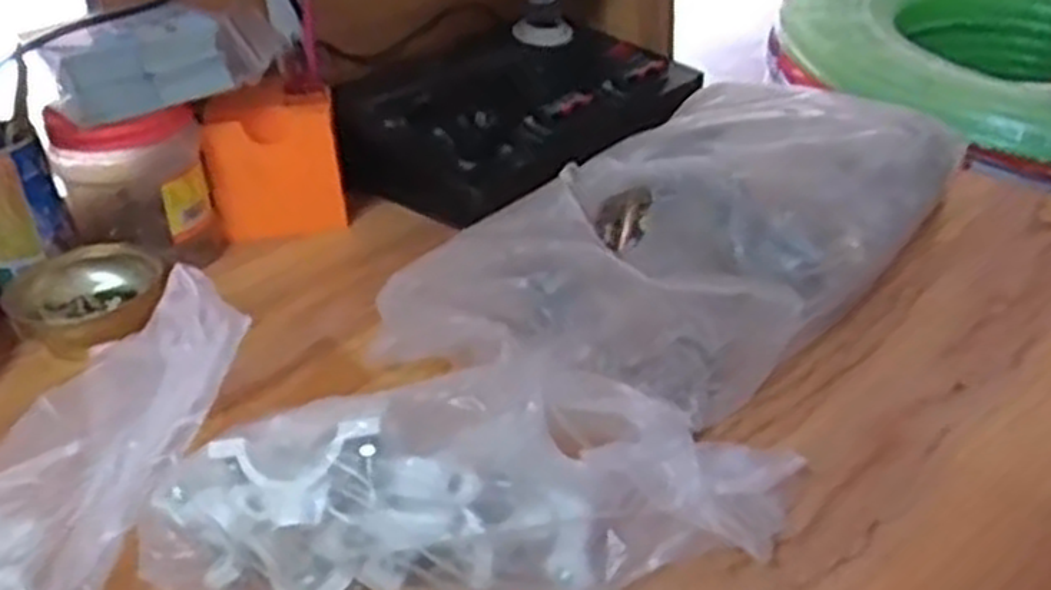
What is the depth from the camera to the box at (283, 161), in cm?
78.2
